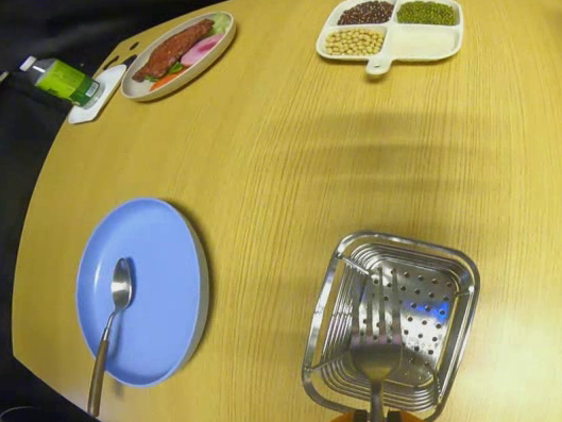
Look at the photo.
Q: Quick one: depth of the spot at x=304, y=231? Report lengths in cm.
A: Roughly 29.3 cm from the viewpoint.
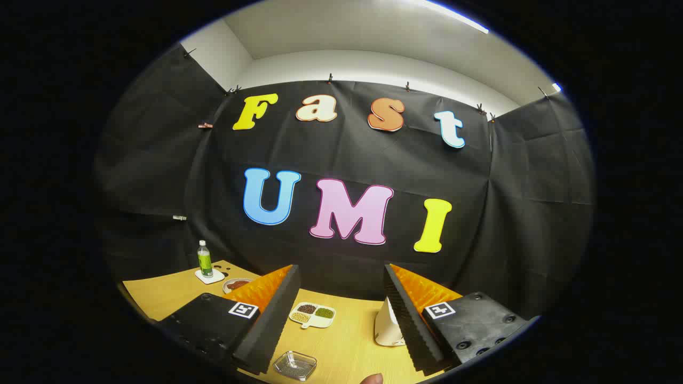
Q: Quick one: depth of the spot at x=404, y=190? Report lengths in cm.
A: Roughly 79.9 cm from the viewpoint.
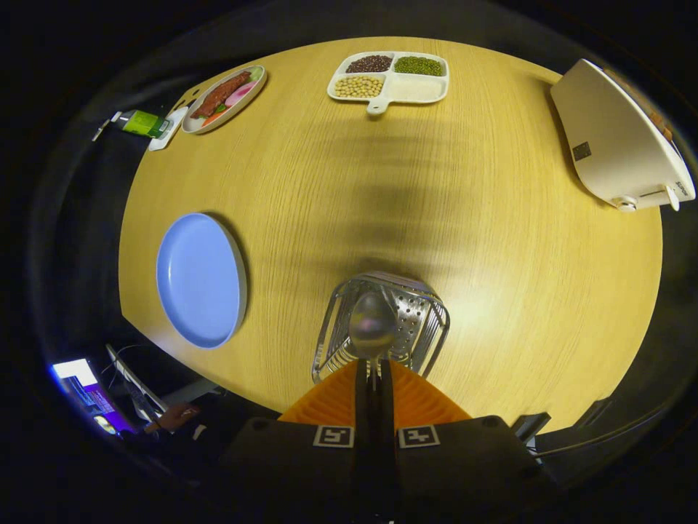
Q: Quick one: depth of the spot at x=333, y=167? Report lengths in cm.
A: Roughly 24.9 cm from the viewpoint.
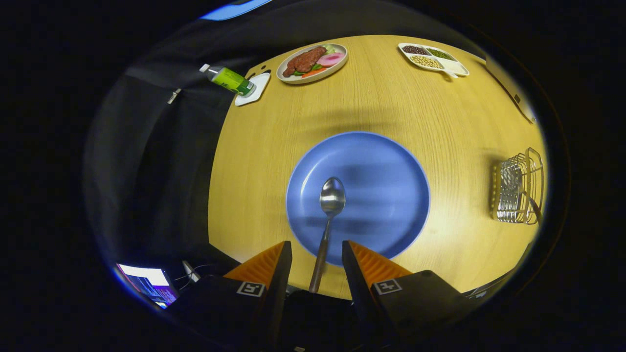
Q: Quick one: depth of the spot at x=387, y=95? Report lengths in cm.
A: Roughly 22.6 cm from the viewpoint.
